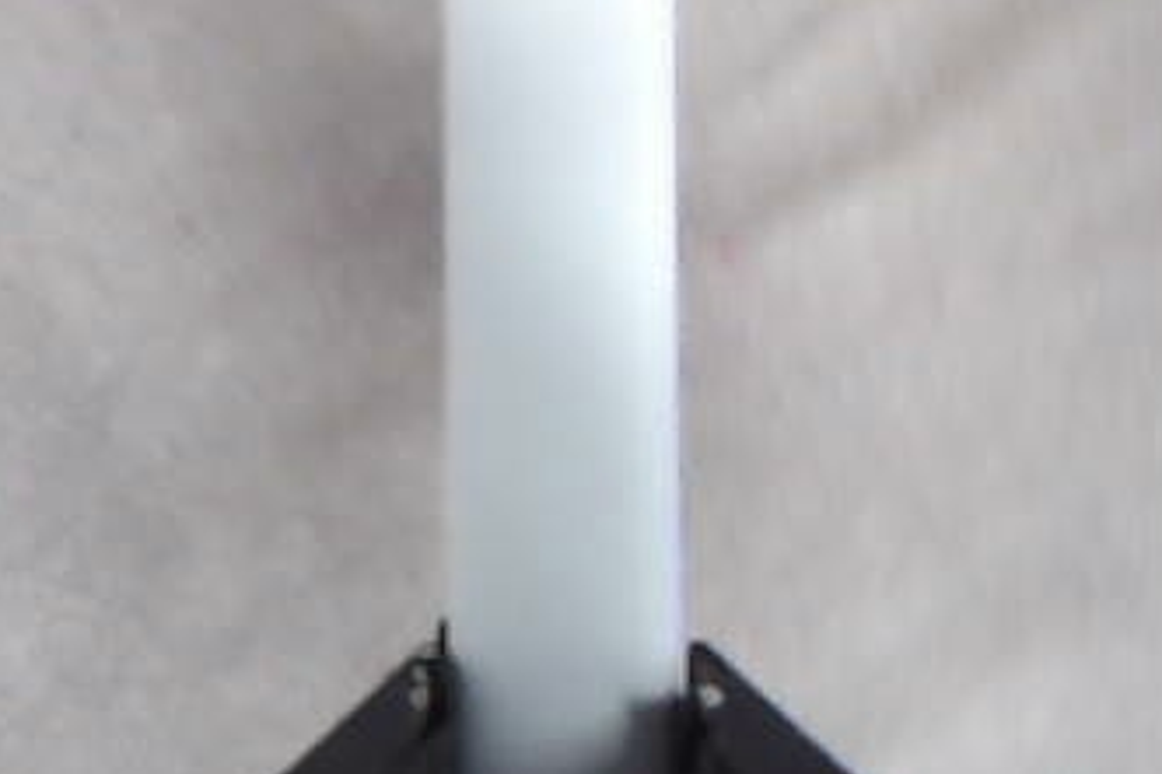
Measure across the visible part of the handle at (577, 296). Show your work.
True size ≈ 1.7 cm
Edges: (447, 298), (675, 296)
Size in the image = √((675 − 447)² + (298 − 296)²) = 228 px
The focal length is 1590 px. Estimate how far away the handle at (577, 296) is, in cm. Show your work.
Distance = focal length × true size ÷ size in the image = 1590 × 1.7 ÷ 228 = 11.9 cm
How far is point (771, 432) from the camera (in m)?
0.305
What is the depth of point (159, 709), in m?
0.307
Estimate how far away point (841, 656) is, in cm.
29.4
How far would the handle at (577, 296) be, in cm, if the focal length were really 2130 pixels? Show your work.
Distance = focal length × true size ÷ size in the image = 2130 × 1.7 ÷ 228 = 15.9 cm
